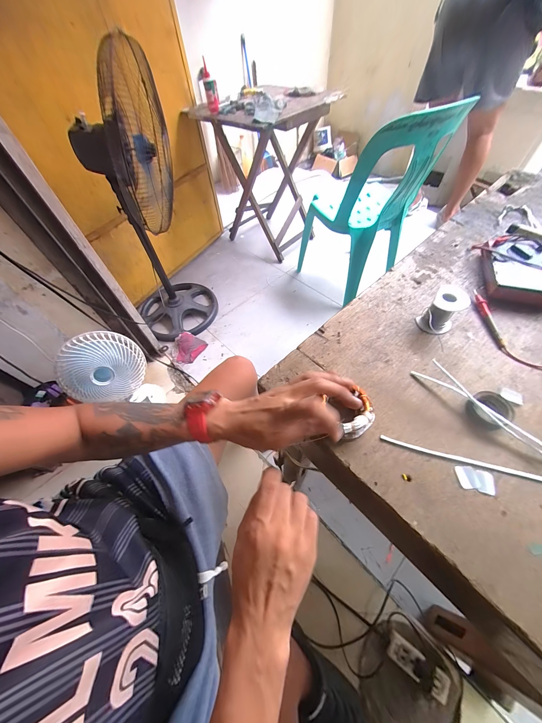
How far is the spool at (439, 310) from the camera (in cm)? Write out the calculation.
Opposite edges: (461, 288), (426, 333)
Actual span ≈ 8.9 cm
Span in pixels = √((461 − 426)² + (333 − 288)²) = 57 px
Focal length ≈ 250 px
Distance = focal length × actual span ÷ span in pixels = 250 × 8.9 ÷ 57 = 39.0 cm
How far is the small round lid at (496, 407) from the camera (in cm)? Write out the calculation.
Opposite edges: (475, 393), (512, 421)
Actual span ≈ 6.0 cm
Span in pixels = √((512 − 475)² + (421 − 393)²) = 46 px
Distance = focal length × actual span ÷ span in pixels = 250 × 6.0 ÷ 46 = 32.6 cm
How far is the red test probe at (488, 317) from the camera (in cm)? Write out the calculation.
Opposite edges: (474, 291), (501, 349)
Actual span ≈ 10.5 cm
Span in pixels = √((501 − 474)² + (349 − 291)²) = 64 px
Distance = focal length × actual span ÷ span in pixels = 250 × 10.5 ÷ 64 = 41.0 cm
